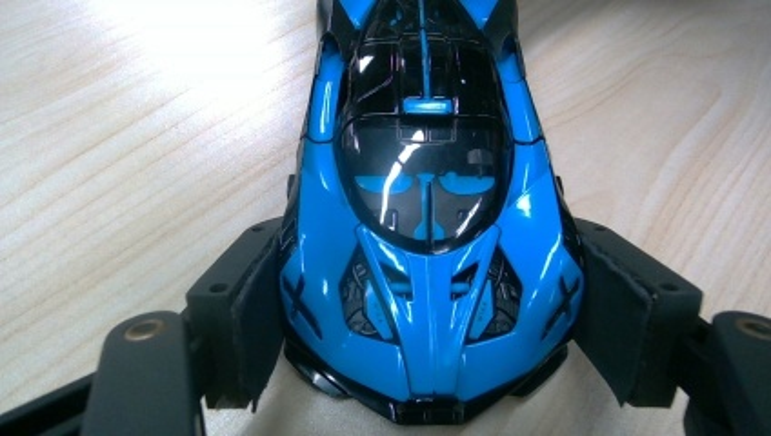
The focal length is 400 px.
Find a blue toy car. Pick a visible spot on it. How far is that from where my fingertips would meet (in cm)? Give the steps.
Where the fingertips would meet: pixel (419, 244), depth ~ 11.4 cm
Blue toy car: pixel (431, 277), depth ~ 7.6 cm
Forward = object depth - fingertip depth = 7.6 - 11.4 = -3.8 cm
Right of the fingertips ~ -0.1 cm
Down from the fingertips ~ 0.4 cm
Straight-line distance = sqrt(forward**2 + right**2 + down**2) = sqrt((-3.8)**2 + (-0.1)**2 + 0.4**2) = 3.8 cm
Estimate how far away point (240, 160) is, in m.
0.130
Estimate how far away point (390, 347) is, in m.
0.074
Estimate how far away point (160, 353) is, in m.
0.055
